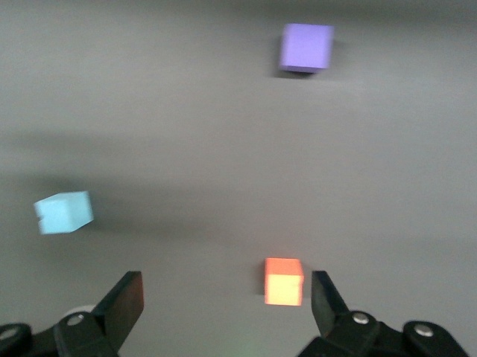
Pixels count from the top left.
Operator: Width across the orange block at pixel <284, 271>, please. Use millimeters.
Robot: 67 millimeters wide.
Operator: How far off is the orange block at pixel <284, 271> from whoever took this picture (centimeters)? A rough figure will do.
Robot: Its depth is about 53 centimeters.
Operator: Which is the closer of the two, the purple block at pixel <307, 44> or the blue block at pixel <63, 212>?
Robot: That's the purple block.
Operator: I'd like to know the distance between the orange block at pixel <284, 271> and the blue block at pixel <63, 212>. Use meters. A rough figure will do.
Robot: 0.41 meters
